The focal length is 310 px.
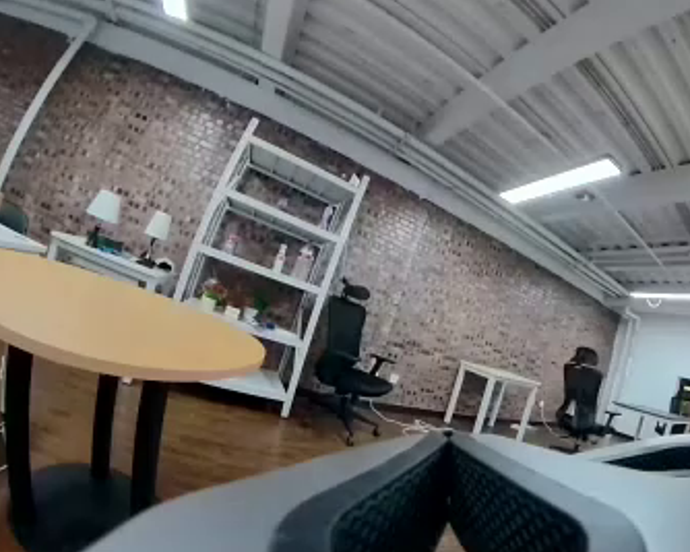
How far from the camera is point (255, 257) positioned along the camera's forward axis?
2.962m

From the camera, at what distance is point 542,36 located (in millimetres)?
1472

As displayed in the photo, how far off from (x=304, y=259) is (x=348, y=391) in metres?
1.112

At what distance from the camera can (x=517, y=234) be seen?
12.106ft

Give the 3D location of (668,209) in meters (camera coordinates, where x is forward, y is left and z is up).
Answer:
(2.161, -3.414, 0.780)

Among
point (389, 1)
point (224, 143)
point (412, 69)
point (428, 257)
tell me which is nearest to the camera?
point (389, 1)

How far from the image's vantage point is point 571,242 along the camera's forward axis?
3968 millimetres

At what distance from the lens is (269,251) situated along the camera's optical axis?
2989 millimetres

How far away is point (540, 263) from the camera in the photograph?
382.3 cm

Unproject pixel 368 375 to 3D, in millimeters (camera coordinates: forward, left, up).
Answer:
(2631, -179, -850)

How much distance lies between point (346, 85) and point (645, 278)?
5748 mm

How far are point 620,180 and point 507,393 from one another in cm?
308.1

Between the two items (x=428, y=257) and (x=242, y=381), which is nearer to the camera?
(x=242, y=381)

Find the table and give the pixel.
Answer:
(96, 317)

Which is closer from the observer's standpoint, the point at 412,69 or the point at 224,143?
the point at 412,69

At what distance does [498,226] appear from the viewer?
362.1 cm

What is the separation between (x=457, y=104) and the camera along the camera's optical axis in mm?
2372

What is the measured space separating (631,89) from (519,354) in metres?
3.428
